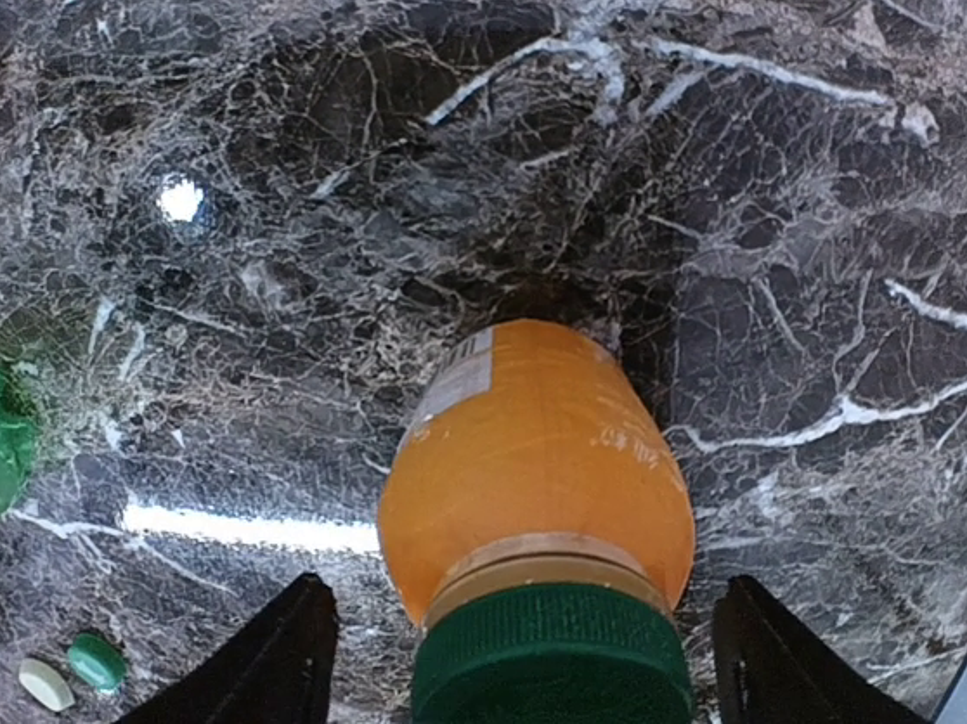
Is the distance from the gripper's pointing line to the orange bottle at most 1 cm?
No

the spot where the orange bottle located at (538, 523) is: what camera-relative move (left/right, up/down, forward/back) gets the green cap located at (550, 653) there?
0.1 cm left, 0.8 cm up, 2.4 cm forward

